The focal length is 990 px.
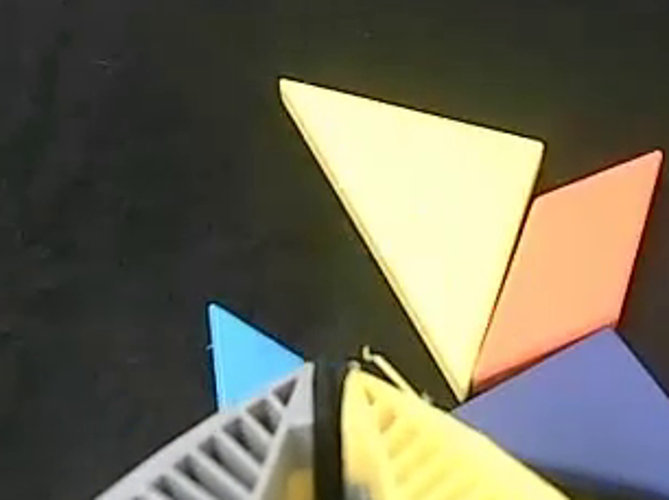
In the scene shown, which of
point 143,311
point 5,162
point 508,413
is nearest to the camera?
point 508,413

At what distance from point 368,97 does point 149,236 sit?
0.07 m

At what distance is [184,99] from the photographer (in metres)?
0.26

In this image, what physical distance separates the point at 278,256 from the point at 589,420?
0.257 feet

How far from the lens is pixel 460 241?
22.5 cm

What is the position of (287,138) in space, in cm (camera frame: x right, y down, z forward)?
(-1.2, -2.8, 24.7)

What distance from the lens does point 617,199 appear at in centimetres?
22.6

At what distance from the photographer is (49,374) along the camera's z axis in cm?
21.8

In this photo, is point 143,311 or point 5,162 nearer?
point 143,311

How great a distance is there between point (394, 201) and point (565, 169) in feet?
0.14

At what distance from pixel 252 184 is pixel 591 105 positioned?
8.7cm

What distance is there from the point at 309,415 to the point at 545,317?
0.10 m

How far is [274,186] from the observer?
0.24m

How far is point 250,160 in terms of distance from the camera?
24.4 centimetres

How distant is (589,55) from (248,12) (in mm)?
92

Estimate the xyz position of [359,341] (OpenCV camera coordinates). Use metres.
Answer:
(0.006, 0.020, 0.217)

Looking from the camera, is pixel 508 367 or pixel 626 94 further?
pixel 626 94

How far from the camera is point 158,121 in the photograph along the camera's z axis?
0.828 feet

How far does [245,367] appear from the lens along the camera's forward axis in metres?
0.21

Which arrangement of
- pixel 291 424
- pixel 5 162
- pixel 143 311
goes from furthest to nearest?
pixel 5 162 > pixel 143 311 > pixel 291 424

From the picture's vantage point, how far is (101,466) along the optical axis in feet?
0.68

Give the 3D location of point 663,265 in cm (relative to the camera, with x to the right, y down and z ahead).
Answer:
(7.4, 0.3, 22.2)

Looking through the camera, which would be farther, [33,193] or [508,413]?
[33,193]
